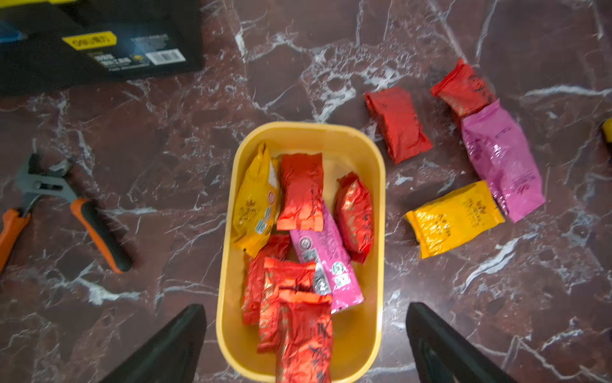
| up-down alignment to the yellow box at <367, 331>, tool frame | Down: 5.4 in |
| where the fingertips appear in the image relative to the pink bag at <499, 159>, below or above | Below |
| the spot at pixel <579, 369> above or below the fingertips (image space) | Below |
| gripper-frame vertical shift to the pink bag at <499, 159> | Up: 0.1 in |
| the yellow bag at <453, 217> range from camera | 10.0 in |
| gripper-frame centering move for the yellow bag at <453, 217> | Right: 6.9 in / down: 2.1 in |
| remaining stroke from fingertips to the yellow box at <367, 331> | 3.0 in |
